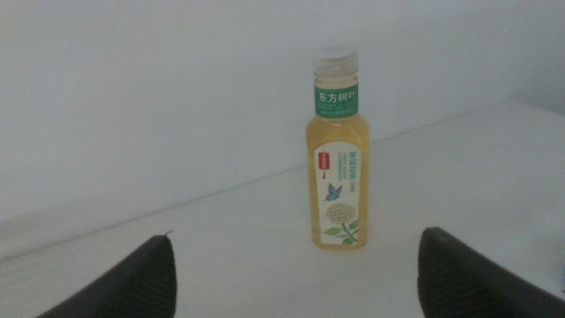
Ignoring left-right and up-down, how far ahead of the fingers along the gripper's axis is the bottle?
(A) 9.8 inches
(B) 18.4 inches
A
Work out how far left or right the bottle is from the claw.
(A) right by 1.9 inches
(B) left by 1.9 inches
A
